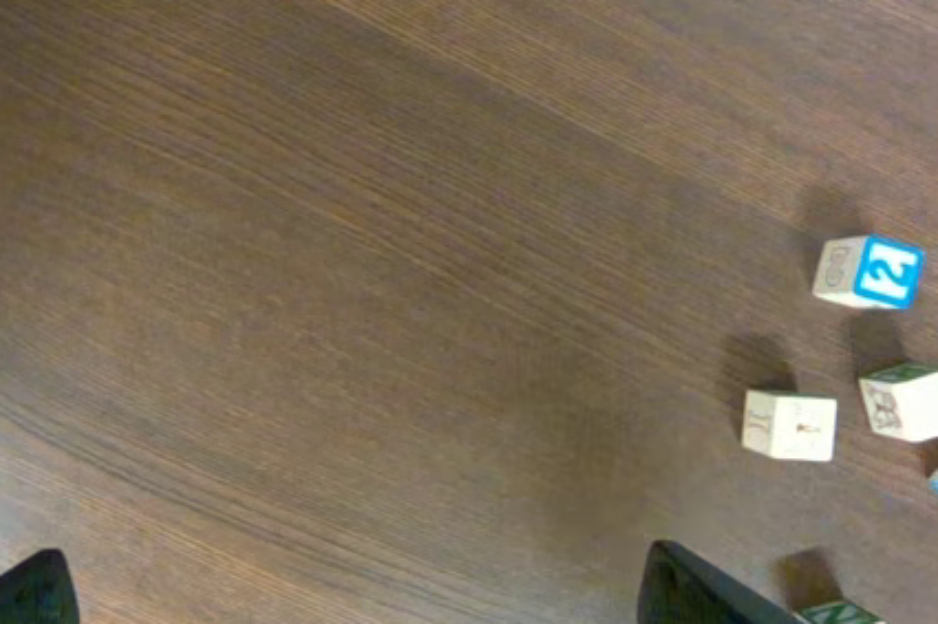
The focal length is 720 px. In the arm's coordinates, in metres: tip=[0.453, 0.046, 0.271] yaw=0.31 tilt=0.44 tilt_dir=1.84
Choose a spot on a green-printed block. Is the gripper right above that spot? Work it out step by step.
Green-printed block: pixel (839, 616)
Spot straight below the gripper: (351, 390)
Offset right in the image ≈ 0.254 m
Offset up in the image ≈ -0.114 m
Image right, in the arm's axes = (cos(yaw), sin(yaw)) = (cos(0.31), sin(0.31)) = (0.952, 0.305)
Image up, in the arm's axes = (-sin(yaw), cos(yaw)) = (-0.305, 0.952)
Move = offset right × image right + offset up × image up = 0.254 × (0.952, 0.305) + (-0.114) × (-0.305, 0.952) = (0.277, -0.031) m
New position = tip + move = (0.453, 0.046) + (0.277, -0.031) = (0.730, 0.015) m
Distance to move = √(0.277² + (-0.031)²) = 0.279 m
Lined up (within 0.02 m)? 0.279 ≥ 0.02, so no
